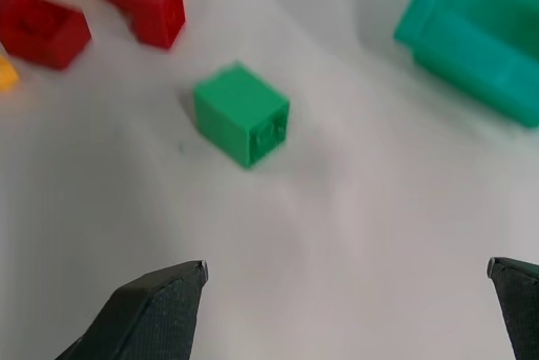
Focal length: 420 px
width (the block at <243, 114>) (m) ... 0.050
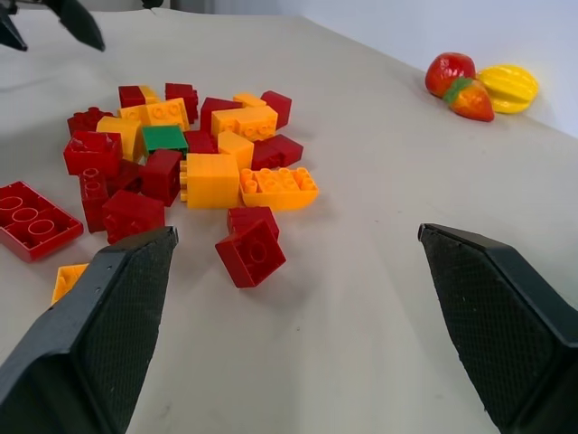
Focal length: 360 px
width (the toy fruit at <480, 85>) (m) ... 0.048
